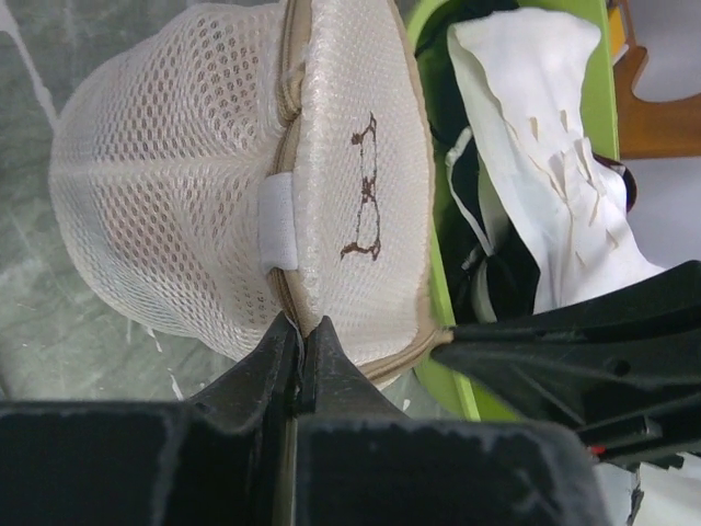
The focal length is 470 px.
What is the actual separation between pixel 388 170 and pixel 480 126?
156mm

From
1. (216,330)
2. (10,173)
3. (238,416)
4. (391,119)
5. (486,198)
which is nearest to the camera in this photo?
(238,416)

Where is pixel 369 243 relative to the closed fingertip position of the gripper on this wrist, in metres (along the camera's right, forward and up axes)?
(0.020, 0.029, 0.026)

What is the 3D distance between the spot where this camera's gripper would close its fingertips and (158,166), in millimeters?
73

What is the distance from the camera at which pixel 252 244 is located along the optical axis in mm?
144

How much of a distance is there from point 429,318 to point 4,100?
0.221m

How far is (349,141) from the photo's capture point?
15.8 centimetres

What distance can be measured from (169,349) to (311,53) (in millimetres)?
200

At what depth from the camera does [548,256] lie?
1.063ft

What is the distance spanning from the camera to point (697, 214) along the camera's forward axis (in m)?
0.636

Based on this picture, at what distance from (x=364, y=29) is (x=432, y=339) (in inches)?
5.34

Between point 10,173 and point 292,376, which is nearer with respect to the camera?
point 292,376

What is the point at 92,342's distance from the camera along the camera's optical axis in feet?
0.800

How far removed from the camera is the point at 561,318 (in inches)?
8.90

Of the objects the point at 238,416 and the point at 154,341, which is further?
the point at 154,341

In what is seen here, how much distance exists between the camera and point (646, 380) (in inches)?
7.75

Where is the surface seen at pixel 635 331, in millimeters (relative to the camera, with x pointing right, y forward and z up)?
(125, 212, -30)

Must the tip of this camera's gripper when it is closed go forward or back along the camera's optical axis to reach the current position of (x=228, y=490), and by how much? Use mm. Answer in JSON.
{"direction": "back", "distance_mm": 101}

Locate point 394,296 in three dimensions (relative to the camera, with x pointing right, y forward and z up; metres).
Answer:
(0.018, 0.199, -0.014)

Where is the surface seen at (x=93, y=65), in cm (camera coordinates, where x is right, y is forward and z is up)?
(-12.8, 22.9, 9.9)

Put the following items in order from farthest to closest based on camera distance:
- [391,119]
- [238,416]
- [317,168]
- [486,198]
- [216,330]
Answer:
[486,198] > [391,119] > [216,330] > [317,168] > [238,416]

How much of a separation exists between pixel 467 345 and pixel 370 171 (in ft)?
0.344

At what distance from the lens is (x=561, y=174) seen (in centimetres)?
33.3

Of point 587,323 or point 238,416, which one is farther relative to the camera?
point 587,323

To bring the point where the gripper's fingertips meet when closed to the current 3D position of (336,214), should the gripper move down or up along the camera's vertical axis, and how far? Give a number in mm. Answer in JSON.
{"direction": "up", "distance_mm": 34}

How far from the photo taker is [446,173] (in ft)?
1.175

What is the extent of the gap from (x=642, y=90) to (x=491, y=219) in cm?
35.3
